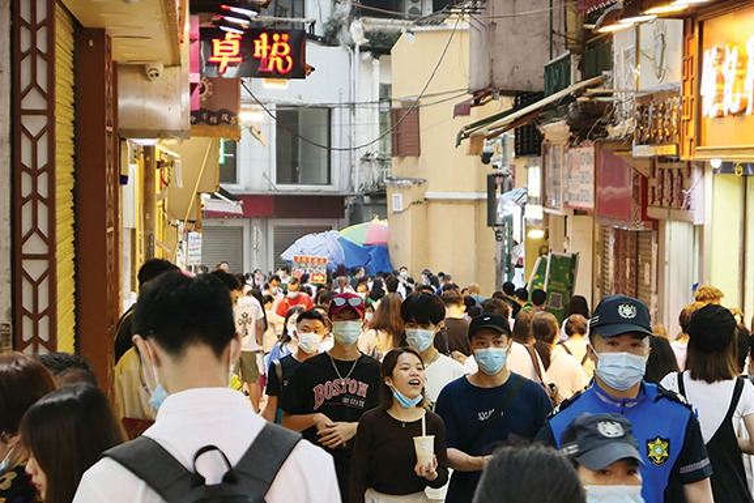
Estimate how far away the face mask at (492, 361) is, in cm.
960.0
